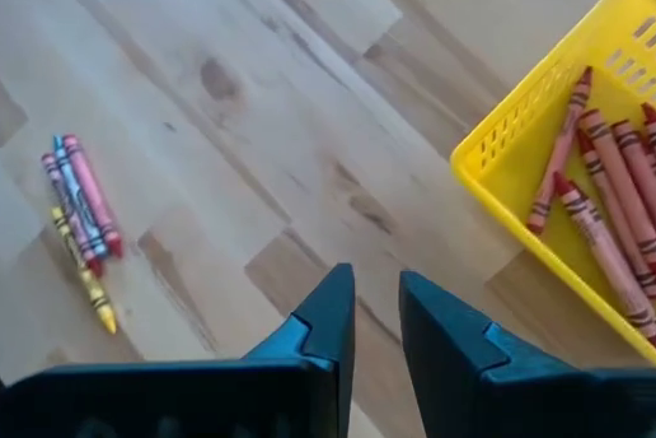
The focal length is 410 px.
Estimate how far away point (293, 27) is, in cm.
25.6
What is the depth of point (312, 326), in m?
0.072
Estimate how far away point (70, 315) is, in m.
0.274
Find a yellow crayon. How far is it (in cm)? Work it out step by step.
Location: (101, 303)
Endpoints: (53, 207), (115, 332)
Size in the image = sqrt((115 - 53)^2 + (332 - 207)^2) = 140 px
Real size ≈ 9.4 cm
Depth = focal length * real size / size in the image = 410 * 9.4 / 140 = 27.5 cm
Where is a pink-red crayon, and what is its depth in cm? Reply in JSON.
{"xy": [101, 211], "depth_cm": 26.8}
